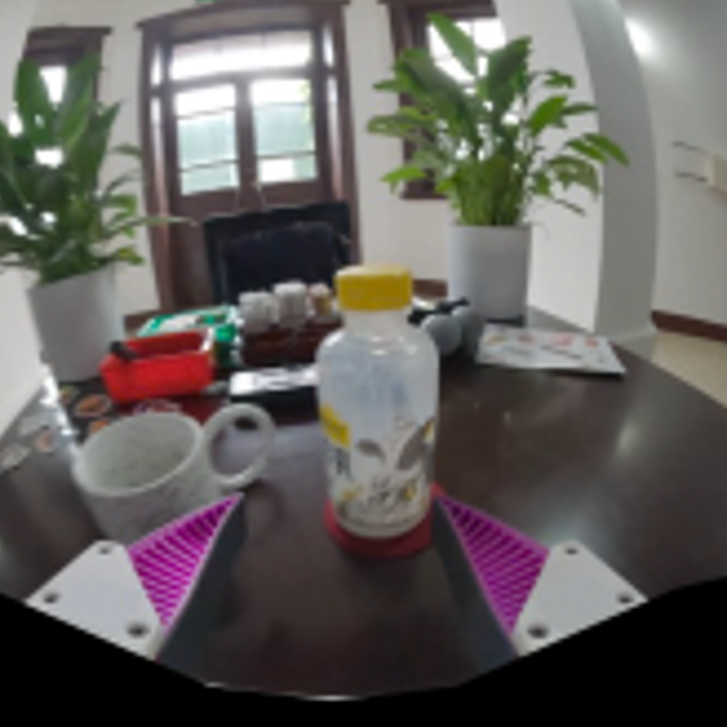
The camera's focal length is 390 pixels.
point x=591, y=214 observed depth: 1.047 metres
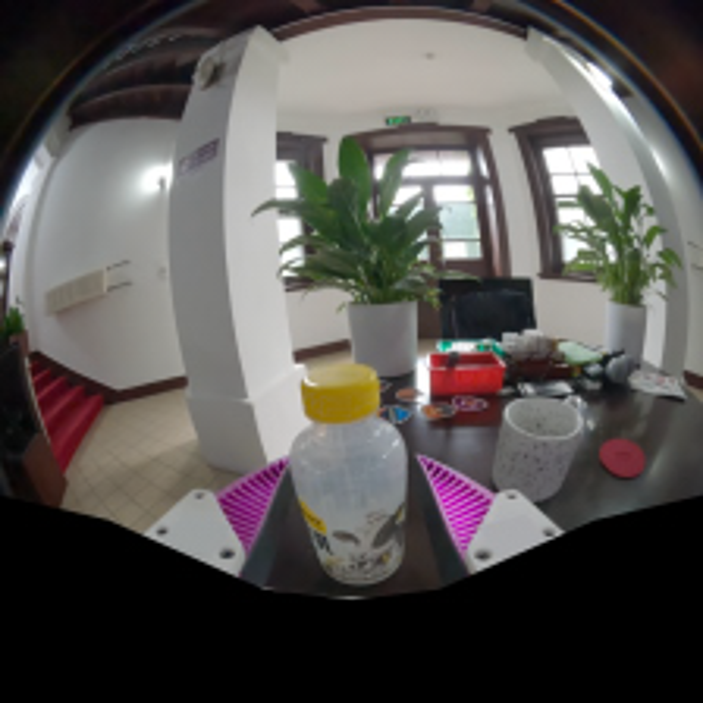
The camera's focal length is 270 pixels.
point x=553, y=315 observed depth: 2.730 metres
